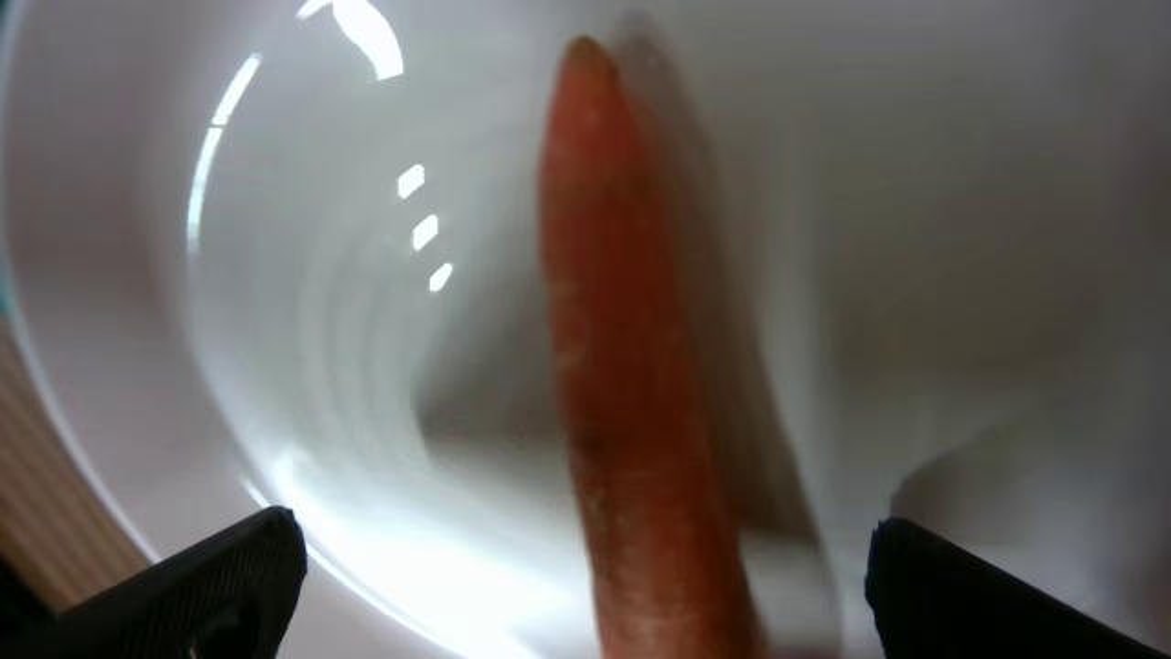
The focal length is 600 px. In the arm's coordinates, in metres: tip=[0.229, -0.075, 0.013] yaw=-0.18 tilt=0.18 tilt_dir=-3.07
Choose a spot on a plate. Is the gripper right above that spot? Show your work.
Plate: pixel (313, 312)
Spot straight below the gripper: (586, 519)
Offset right in the image ≈ -0.051 m
Offset up in the image ≈ 0.028 m
Image right, in the arm's axes = (cos(yaw), sin(yaw)) = (cos(-0.18), sin(-0.18)) = (0.984, -0.179)
Image up, in the arm's axes = (-sin(yaw), cos(yaw)) = (0.179, 0.984)
Move = offset right · image right + offset up · image up = -0.051 · (0.984, -0.179) + 0.028 · (0.179, 0.984) = (-0.045, 0.037) m
Target = tip + move = (0.229, -0.075) + (-0.045, 0.037) = (0.184, -0.038) m
Length of the move = √((-0.045)² + 0.037²) = 0.058 m
Lined up (within 0.02 m)? 0.058 ≥ 0.02, so no
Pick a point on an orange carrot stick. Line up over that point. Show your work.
Orange carrot stick: pixel (632, 368)
Spot straight below the gripper: (586, 519)
Offset right in the image ≈ 0.005 m
Offset up in the image ≈ 0.027 m
Image right, in the arm's axes = (cos(yaw), sin(yaw)) = (cos(-0.18), sin(-0.18)) = (0.984, -0.179)
Image up, in the arm's axes = (-sin(yaw), cos(yaw)) = (0.179, 0.984)
Move = offset right · image right + offset up · image up = 0.005 · (0.984, -0.179) + 0.027 · (0.179, 0.984) = (0.010, 0.026) m
Target = tip + move = (0.229, -0.075) + (0.010, 0.026) = (0.239, -0.049) m
Length of the move = √(0.010² + 0.026²) = 0.028 m
Already lined up (within 0.02 m)? 0.028 ≥ 0.02, so no
